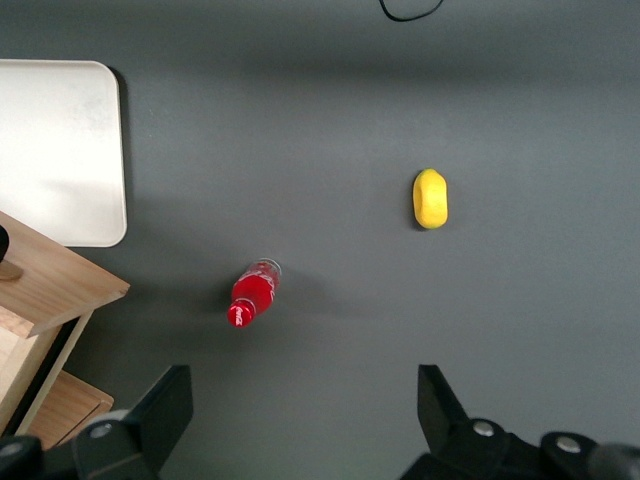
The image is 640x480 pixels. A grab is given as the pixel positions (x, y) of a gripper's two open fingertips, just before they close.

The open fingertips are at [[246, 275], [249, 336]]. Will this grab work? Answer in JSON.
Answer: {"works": true}

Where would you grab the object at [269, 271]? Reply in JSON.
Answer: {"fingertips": [[218, 295], [275, 310]]}

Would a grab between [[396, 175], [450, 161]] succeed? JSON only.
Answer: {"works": false, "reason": "slips"}

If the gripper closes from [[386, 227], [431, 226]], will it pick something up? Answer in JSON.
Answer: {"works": false, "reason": "finger_hits_object"}

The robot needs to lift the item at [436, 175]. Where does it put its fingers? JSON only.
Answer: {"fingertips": [[399, 204], [455, 196]]}

